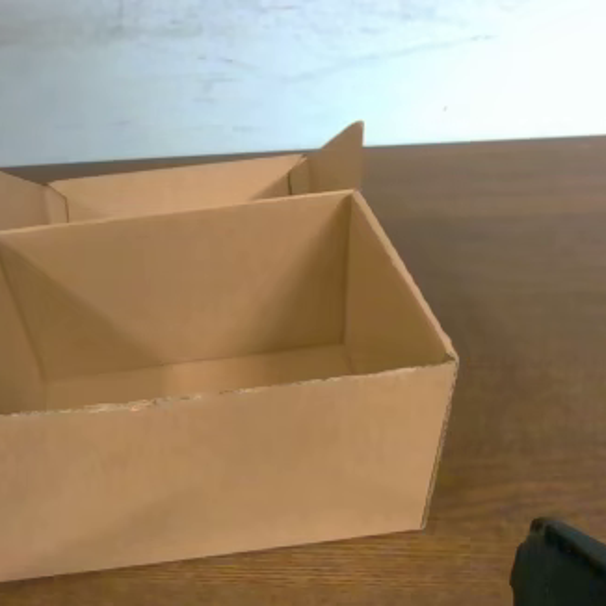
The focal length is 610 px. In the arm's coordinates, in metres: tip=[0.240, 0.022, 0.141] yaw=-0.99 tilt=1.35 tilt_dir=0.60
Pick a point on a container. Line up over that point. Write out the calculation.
Container: pixel (177, 473)
Spot straight below the gripper: below the picture
Error right in the picture ≈ -0.029 m
Error up in the picture ≈ 0.093 m
Picture right, in the arm's axes = (cos(yaw), sin(yaw)) = (cos(-0.99), sin(-0.99)) = (0.549, -0.836)
Picture up, in the arm's axes = (-sin(yaw), cos(yaw)) = (0.836, 0.549)
Move = error right × picture right + error up × picture up = -0.029 × (0.549, -0.836) + 0.093 × (0.836, 0.549) = (0.062, 0.075) m
Target = tip + move = (0.240, 0.022) + (0.062, 0.075) = (0.302, 0.097) m
Distance to move = √(0.062² + 0.075²) = 0.097 m
Lined up before the move (within 0.02 m)? 0.097 ≥ 0.02, so no
